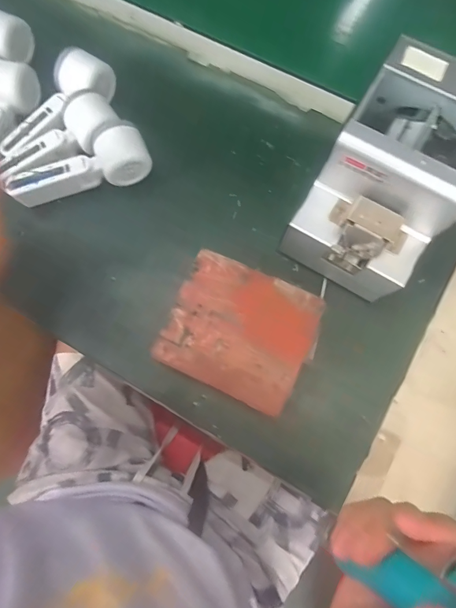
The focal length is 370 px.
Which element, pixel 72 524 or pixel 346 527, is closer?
pixel 346 527

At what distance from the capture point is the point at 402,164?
31.0cm

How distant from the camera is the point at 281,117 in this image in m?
0.47

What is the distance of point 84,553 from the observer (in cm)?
33.7

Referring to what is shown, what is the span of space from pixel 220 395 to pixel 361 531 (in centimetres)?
20.6

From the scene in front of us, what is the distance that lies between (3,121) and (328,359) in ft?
1.56

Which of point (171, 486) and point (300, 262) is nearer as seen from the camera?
point (300, 262)

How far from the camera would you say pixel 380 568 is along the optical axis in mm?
214

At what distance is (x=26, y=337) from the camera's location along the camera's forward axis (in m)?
0.44

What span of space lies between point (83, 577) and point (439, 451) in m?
0.36

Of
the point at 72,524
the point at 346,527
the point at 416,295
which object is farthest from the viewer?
the point at 416,295

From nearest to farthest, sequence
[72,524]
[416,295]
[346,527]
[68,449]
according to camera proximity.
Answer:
[346,527] < [72,524] < [416,295] < [68,449]

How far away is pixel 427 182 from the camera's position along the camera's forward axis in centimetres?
31.0

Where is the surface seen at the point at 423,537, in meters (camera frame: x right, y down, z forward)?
(0.098, 0.118, 0.197)

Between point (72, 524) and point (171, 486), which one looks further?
point (171, 486)

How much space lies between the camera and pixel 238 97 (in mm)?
472

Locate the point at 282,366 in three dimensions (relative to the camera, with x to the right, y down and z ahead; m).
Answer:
(0.054, 0.063, 0.379)

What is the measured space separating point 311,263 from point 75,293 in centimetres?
29.3

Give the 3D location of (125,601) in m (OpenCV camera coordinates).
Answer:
(-0.084, 0.241, 0.299)

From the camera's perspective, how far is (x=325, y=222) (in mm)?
365

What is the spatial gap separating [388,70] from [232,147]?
0.19 m

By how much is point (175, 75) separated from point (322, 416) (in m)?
0.45

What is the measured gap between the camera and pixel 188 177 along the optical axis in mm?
460
